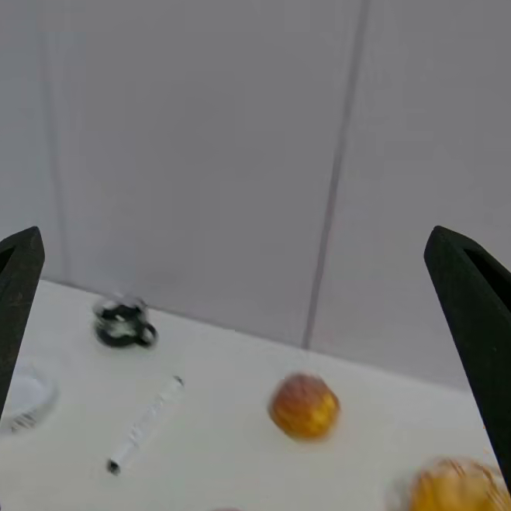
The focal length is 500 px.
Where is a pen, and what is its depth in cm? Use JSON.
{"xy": [145, 426], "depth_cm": 59.1}
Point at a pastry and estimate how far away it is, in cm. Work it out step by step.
Pixel: (305, 407)
Edges: (280, 383), (329, 432)
Size in pixels = sqrt((329 - 280)**2 + (432 - 383)**2) = 69 px
True size ~ 7.6 cm
Distance from the camera = focal length * true size / size in pixels = 500 * 7.6 / 69 = 55.1 cm
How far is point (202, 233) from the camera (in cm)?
70.0
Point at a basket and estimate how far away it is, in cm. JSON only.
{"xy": [454, 497], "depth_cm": 46.0}
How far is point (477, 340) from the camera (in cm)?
9.6
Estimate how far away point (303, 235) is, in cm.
64.2
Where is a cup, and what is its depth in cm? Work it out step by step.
Pixel: (124, 322)
Edges: (93, 321), (149, 321)
Size in pixels = 149 - 93 = 56 px
True size ~ 7.8 cm
Distance from the camera = focal length * true size / size in pixels = 500 * 7.8 / 56 = 69.6 cm
